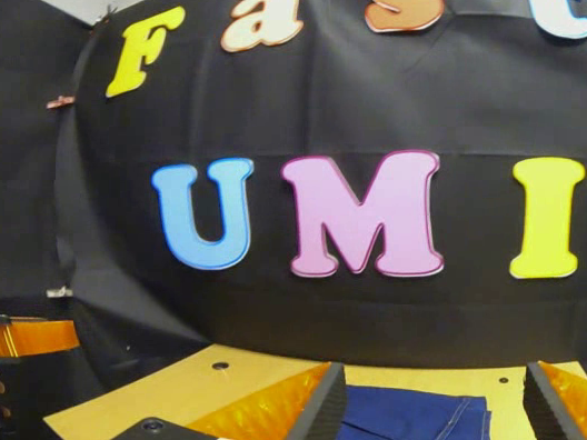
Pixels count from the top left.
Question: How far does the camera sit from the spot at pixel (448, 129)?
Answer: The spot at pixel (448, 129) sits about 718 millimeters away.

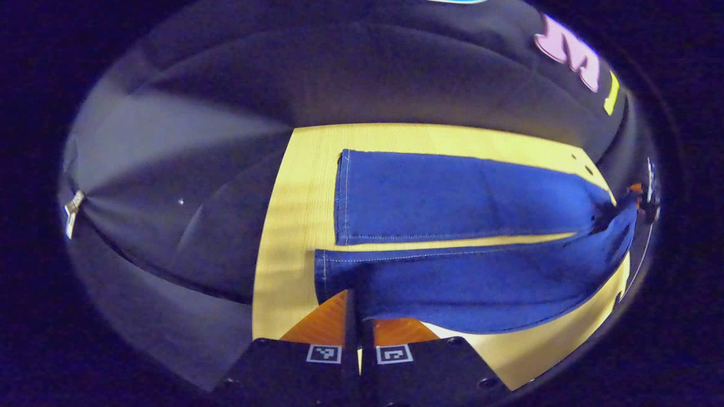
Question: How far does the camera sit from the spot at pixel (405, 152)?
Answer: The spot at pixel (405, 152) sits about 372 millimeters away.

